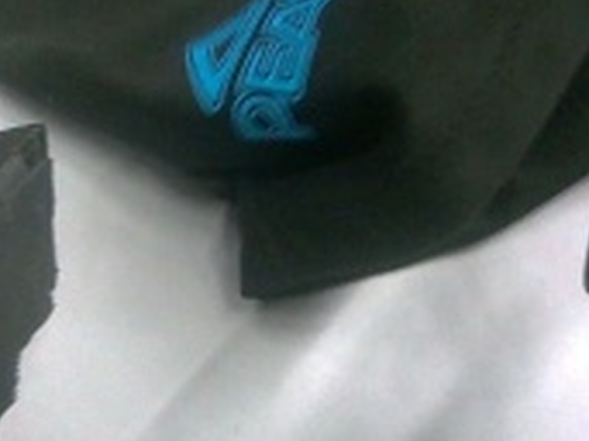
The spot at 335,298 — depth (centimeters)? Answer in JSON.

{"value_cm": 14.1}

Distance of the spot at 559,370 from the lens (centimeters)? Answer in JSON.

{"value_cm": 13.9}

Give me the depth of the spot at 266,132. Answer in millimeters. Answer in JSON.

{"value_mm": 134}

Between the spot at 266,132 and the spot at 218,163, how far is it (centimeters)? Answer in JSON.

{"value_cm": 2.0}

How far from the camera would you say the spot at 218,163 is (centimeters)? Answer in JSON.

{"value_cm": 15.0}

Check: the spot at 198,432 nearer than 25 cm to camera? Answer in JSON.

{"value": true}

